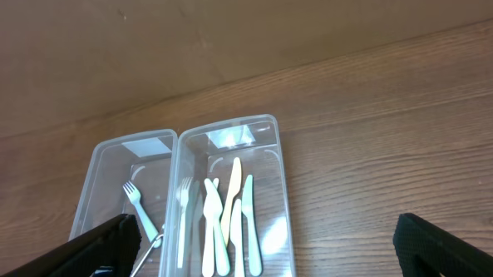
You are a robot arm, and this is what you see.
The side offset from the fingertips to the white utensil at (253, 252) works out to 18 mm left.
Moving straight along its axis, the tool tip reaches the level of the white utensil at (253, 252) after 251 mm.
Viewed through the wrist-mounted camera, the white utensil at (253, 252) is displaced vertically from the gripper's boresight by 309 mm down.
